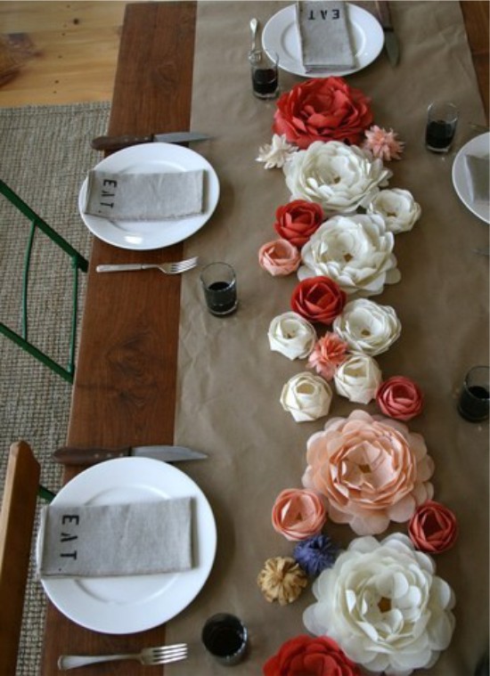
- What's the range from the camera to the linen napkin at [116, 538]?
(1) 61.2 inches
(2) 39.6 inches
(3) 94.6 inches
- (1) 61.2 inches
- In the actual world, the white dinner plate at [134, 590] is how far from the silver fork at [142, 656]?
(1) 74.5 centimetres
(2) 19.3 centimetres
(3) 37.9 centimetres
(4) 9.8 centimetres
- (4) 9.8 centimetres
